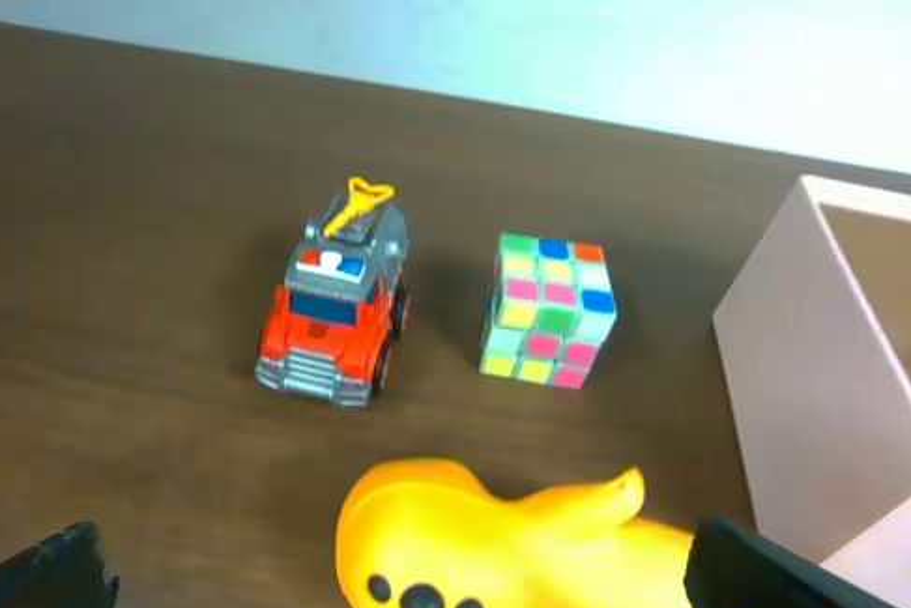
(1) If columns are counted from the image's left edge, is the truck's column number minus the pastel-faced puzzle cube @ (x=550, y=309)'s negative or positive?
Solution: negative
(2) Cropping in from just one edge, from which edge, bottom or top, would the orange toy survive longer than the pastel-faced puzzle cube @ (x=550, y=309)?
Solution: top
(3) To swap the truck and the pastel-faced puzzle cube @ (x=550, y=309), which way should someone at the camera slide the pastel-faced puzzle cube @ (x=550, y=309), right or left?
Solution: left
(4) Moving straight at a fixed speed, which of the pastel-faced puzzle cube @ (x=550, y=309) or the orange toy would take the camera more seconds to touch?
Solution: the pastel-faced puzzle cube
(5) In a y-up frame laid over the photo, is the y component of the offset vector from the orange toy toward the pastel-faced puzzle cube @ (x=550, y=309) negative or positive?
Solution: positive
